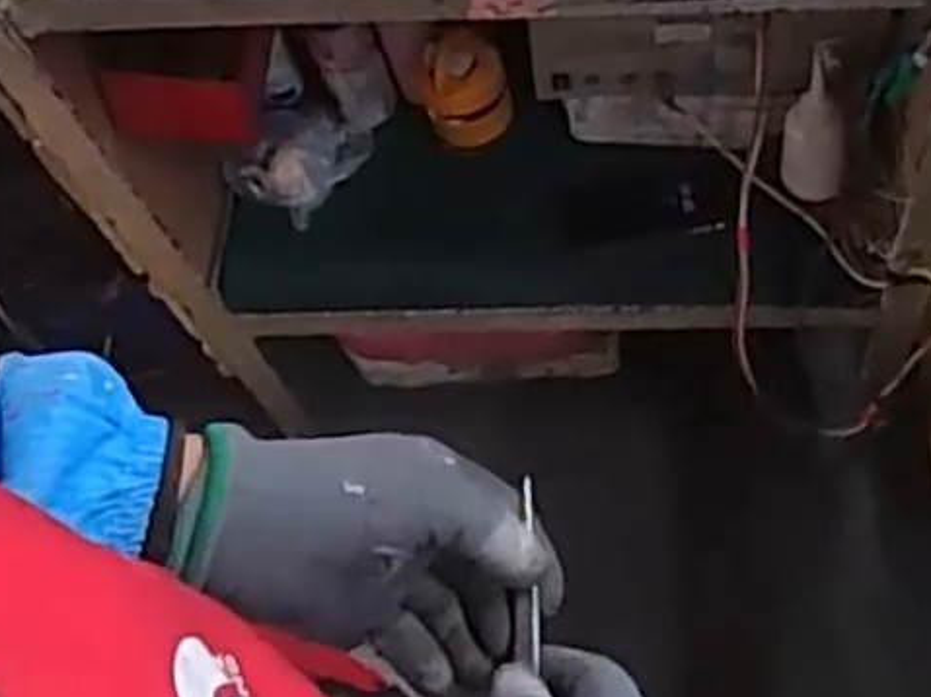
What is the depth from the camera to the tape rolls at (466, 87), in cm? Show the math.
Opposite edges: (466, 26), (466, 150)
Actual span across the line of sight ≈ 11.7 cm
Span in pixels = 150 − 26 = 124 px
Focal length ≈ 1240 px
Depth = focal length × actual span / span in pixels = 1240 × 11.7 / 124 = 117.0 cm
